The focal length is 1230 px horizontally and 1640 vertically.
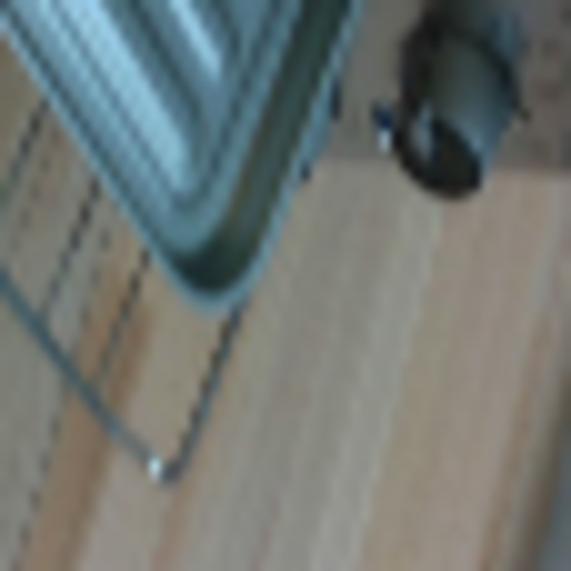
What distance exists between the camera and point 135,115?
0.316m

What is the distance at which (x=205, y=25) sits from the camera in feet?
1.101

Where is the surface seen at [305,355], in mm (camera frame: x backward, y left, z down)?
(-550, -9, 23)

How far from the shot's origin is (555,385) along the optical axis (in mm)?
754

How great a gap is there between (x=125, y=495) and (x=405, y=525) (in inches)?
8.04

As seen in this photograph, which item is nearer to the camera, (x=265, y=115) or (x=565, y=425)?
(x=265, y=115)

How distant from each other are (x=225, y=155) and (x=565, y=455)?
0.486 metres

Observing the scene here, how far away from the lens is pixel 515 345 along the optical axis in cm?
71.1

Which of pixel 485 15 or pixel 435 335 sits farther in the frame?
pixel 435 335

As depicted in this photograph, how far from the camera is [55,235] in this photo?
42.1 centimetres

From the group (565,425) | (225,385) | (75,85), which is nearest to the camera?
(75,85)

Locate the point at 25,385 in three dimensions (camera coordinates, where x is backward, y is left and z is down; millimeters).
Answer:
(-417, 89, 26)

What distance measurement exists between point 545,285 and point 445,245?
119 mm

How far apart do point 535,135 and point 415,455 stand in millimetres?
246

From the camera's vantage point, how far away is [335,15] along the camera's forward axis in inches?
14.49

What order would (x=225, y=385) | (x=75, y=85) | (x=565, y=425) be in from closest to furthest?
(x=75, y=85) < (x=225, y=385) < (x=565, y=425)

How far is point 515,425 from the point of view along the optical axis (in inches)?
28.13

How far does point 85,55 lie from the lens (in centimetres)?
30.1

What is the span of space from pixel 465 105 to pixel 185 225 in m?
0.104

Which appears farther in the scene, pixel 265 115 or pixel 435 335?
pixel 435 335

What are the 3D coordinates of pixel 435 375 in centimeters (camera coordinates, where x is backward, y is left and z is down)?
(-64.0, -7.6, 3.5)

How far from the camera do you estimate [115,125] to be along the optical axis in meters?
0.309

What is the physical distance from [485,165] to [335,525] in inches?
8.56
